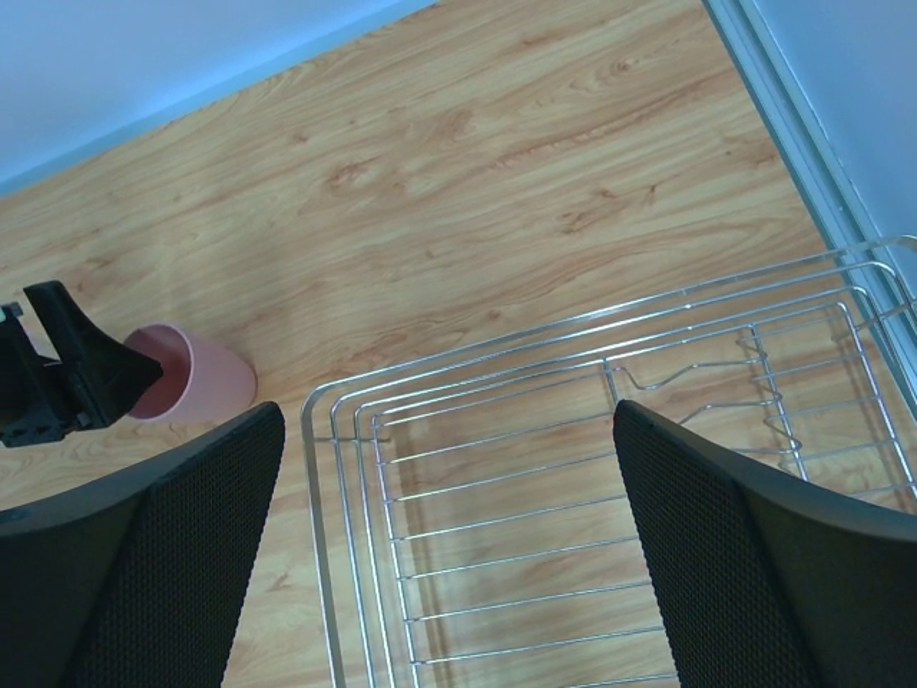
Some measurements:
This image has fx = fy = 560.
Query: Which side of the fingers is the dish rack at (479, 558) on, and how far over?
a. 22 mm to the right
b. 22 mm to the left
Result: a.
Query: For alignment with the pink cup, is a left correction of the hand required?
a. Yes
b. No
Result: a.
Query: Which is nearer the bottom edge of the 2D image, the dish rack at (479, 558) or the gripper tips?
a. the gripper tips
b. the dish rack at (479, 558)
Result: b.
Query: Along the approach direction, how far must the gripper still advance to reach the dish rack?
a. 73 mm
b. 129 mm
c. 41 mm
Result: a.
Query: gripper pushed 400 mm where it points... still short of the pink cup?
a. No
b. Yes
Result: a.
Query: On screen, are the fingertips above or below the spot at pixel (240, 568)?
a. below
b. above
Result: b.
